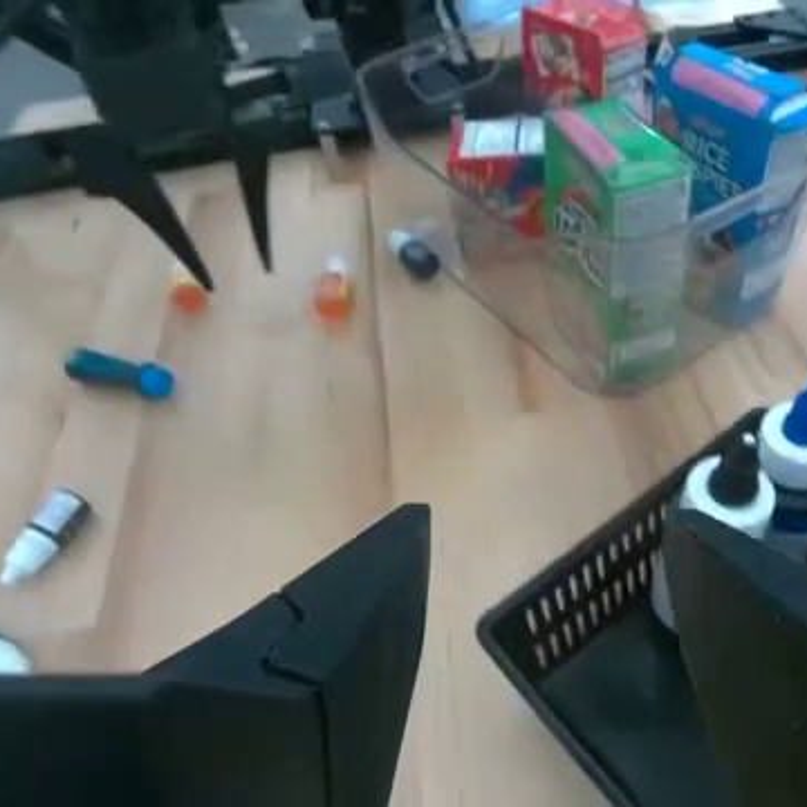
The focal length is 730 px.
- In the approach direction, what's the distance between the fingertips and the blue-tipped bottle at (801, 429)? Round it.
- 12 centimeters
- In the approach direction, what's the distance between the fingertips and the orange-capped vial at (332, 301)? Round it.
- 34 centimeters
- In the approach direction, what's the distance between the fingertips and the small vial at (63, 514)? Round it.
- 21 centimeters
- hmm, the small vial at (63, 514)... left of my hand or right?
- left
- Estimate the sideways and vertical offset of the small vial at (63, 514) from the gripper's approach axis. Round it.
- 22 centimeters to the left; 11 centimeters down
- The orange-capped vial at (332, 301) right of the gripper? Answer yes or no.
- no
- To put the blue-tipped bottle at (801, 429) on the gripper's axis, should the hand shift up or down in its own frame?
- down
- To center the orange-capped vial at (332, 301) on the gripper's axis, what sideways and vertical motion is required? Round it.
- 11 centimeters to the left; 4 centimeters down
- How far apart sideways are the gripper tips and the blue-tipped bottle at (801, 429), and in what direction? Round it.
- 9 centimeters to the right
